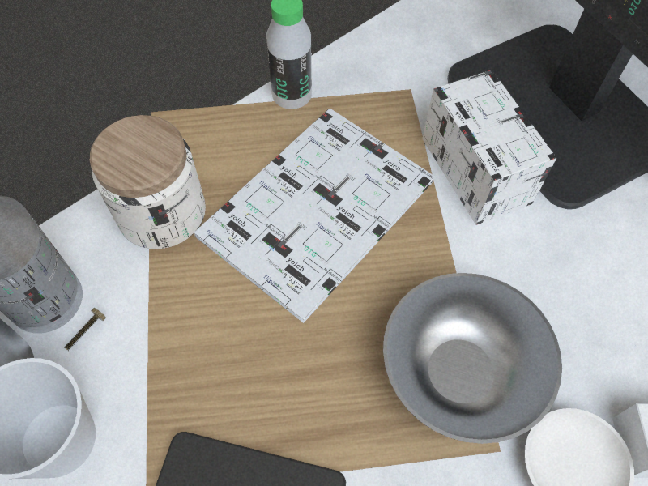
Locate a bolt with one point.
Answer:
[86, 327]

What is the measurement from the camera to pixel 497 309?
563 millimetres

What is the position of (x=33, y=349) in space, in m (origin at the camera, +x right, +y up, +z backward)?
(-0.259, -0.095, -0.571)

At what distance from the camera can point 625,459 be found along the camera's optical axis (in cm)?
51.0

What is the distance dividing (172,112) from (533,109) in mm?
394

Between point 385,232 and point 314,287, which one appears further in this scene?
point 385,232

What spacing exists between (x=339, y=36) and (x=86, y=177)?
2.930 feet

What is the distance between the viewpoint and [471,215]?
0.638 meters

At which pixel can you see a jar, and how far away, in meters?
[148,181], 0.534 meters

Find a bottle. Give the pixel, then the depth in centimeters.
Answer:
(289, 54), 63.7 centimeters

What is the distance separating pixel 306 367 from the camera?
1.848 feet

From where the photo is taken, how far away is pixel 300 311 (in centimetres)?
57.9

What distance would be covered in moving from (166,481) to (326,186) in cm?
30.9

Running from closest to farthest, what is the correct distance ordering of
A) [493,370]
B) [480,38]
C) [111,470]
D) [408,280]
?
[111,470] → [493,370] → [408,280] → [480,38]

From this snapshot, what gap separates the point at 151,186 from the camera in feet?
1.752

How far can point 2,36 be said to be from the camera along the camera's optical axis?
202.5cm

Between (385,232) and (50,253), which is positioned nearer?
(50,253)

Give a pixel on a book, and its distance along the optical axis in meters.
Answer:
[314, 212], 0.630 meters

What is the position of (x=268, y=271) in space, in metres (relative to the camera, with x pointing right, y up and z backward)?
(-0.052, -0.027, -0.598)

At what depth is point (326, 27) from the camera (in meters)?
2.051

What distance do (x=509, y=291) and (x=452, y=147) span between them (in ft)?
0.519
